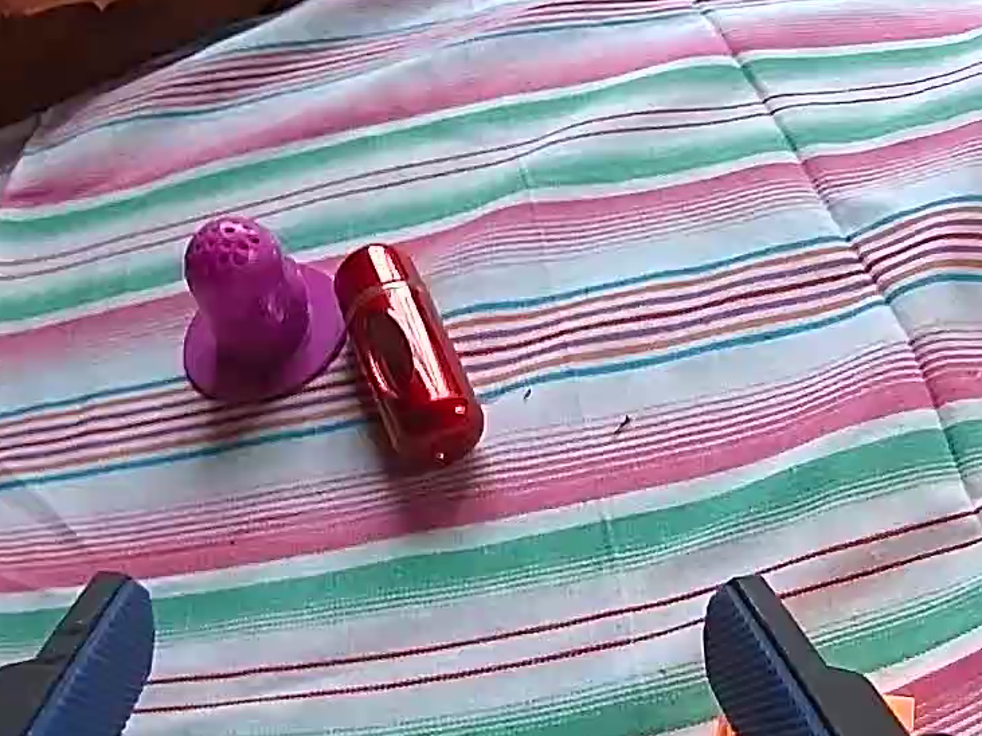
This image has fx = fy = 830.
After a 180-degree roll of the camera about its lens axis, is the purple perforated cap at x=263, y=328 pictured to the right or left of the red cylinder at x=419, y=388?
Right
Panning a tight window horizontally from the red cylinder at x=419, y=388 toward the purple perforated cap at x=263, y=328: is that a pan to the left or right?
Left
